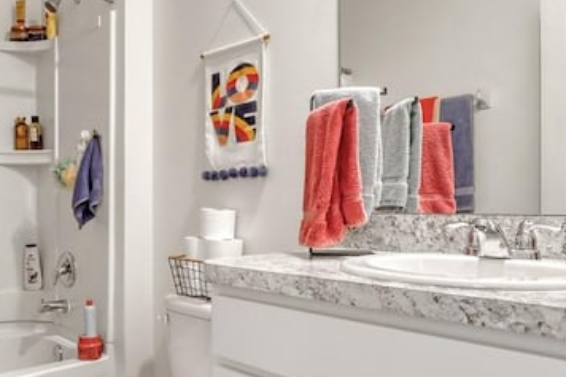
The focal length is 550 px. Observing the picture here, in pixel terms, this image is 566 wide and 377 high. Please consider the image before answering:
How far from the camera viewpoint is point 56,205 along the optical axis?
2713 millimetres

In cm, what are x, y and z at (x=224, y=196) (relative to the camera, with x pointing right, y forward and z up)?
(-22, 205, -3)

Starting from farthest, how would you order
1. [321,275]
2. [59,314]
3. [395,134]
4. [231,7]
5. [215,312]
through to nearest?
[59,314] > [231,7] > [395,134] > [215,312] > [321,275]

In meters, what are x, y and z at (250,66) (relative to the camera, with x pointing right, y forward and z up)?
(-0.12, 1.93, 0.43)

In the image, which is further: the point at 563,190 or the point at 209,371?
the point at 209,371

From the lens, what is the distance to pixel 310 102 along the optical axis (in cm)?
168

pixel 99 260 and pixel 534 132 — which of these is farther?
pixel 99 260

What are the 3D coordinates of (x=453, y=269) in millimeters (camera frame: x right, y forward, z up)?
(371, 1281, -180)

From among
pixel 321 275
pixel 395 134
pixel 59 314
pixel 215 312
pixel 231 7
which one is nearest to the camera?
pixel 321 275

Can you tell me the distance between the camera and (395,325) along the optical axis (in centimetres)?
97

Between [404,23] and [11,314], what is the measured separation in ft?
7.76

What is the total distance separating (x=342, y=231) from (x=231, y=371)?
1.46ft

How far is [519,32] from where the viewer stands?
139 centimetres

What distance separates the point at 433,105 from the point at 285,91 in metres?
0.52

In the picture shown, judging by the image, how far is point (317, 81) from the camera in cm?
175

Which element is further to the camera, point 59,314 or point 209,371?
point 59,314

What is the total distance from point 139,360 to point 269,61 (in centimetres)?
138

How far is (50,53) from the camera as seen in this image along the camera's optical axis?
2.76m

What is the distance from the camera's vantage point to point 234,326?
1.21m

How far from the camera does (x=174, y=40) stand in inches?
89.5

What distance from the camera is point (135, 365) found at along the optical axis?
7.50ft

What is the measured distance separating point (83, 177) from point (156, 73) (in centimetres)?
56

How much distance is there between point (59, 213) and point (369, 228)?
176 cm
